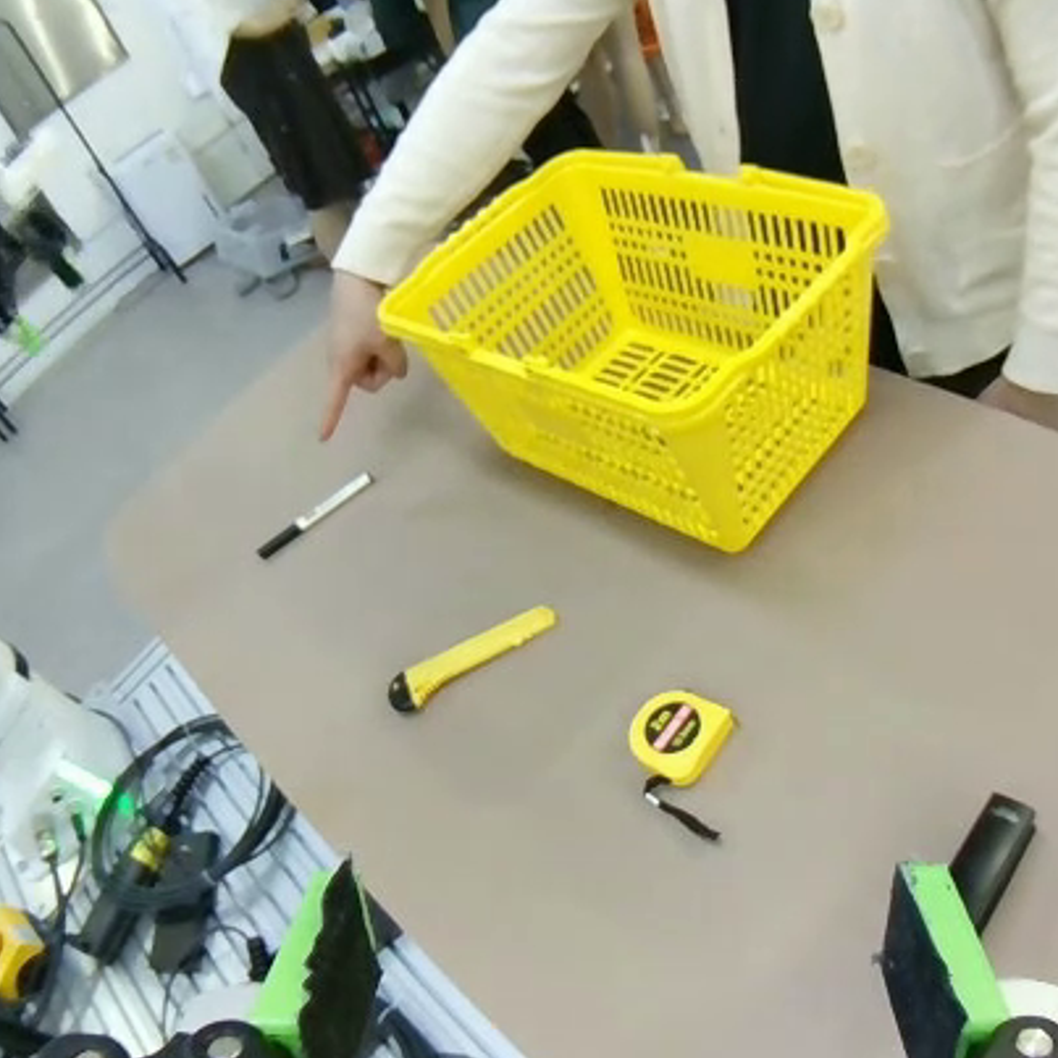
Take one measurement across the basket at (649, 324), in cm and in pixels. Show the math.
Actual size ≈ 27.7 cm
Edges: (566, 480), (704, 176)
Apparent size = √((704 − 566)² + (480 − 176)²) = 334 px
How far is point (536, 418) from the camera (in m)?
0.73
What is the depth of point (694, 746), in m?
0.61
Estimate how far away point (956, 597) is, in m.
0.64
